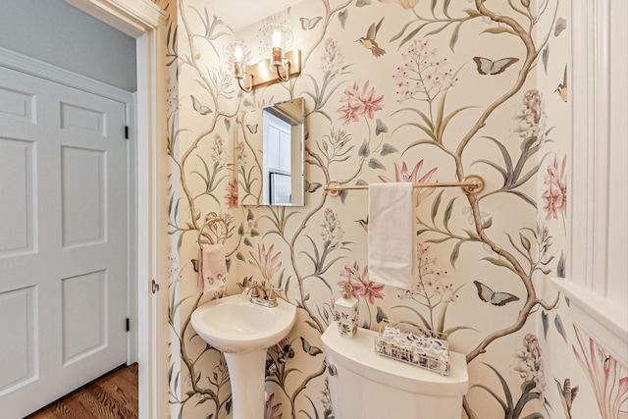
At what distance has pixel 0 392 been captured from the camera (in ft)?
4.37

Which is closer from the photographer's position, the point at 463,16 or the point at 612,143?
the point at 612,143

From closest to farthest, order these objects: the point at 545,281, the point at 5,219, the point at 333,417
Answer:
the point at 545,281, the point at 333,417, the point at 5,219

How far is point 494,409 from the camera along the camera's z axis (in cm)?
80

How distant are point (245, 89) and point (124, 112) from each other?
3.96ft

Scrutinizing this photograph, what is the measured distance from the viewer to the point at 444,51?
0.85m

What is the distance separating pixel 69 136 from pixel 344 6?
178cm

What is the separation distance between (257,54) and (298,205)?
811 millimetres

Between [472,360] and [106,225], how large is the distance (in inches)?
87.4

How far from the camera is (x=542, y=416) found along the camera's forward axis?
737 mm

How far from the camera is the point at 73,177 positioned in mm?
1586

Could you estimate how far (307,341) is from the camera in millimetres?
1135

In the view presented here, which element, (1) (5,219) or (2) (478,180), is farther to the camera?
(1) (5,219)

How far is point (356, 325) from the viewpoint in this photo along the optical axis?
0.94m

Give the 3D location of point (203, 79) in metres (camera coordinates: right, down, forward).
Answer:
(-0.51, -0.60, 1.16)

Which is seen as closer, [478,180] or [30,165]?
[478,180]

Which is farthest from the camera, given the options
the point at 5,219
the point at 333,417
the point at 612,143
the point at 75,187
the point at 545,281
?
the point at 75,187

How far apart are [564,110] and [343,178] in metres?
0.65

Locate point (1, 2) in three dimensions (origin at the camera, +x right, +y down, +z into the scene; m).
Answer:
(-1.65, -1.09, 1.32)

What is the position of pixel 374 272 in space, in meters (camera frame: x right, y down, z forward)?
(0.22, 0.22, 0.90)

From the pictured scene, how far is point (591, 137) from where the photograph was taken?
1.54 ft

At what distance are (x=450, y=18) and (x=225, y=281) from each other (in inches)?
54.5

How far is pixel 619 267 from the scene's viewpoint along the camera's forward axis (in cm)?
41
